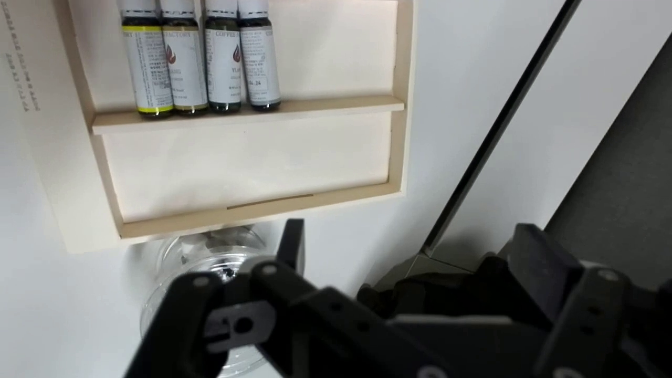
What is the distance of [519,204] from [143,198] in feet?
1.356

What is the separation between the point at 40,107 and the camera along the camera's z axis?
0.241 m

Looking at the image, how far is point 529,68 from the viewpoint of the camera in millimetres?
409

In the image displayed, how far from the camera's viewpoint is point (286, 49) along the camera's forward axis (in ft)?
0.997

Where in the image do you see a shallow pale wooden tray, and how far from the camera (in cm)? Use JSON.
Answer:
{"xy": [252, 162], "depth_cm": 32.9}

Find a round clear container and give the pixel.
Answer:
(149, 310)

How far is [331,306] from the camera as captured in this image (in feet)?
0.300

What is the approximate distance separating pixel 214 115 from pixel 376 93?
144mm

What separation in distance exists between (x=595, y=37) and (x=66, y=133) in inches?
19.70

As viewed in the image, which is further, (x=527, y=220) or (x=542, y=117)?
(x=527, y=220)

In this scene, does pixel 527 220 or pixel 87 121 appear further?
pixel 527 220

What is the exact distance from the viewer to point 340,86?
1.088 feet

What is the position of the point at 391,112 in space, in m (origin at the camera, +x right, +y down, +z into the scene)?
(0.049, -0.073, 0.357)

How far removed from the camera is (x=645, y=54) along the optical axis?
454mm

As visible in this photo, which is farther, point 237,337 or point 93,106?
point 93,106

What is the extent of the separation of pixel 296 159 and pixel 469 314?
0.257m

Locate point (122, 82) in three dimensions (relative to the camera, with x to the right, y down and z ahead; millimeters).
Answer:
(-153, -77, 274)

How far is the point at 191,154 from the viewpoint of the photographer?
30.8cm

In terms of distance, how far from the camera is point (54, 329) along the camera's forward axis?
32.3 centimetres
